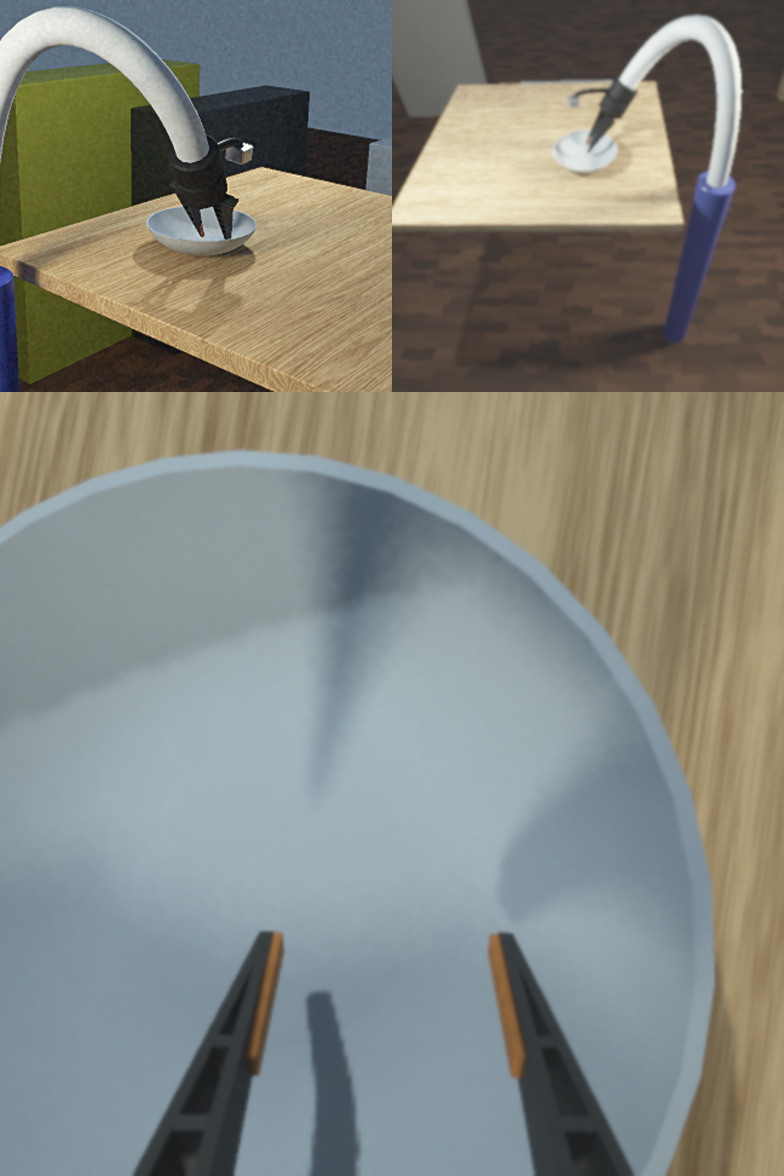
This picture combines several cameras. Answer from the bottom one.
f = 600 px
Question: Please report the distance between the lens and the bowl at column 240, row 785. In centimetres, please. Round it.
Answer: 15 centimetres

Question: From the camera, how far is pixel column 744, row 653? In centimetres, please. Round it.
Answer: 14 centimetres

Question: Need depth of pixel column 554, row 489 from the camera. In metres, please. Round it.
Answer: 0.15 metres

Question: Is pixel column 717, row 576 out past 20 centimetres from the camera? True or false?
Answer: false

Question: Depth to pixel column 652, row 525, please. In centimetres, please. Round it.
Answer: 14 centimetres

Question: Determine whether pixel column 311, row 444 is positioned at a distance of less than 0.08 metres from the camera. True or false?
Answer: false

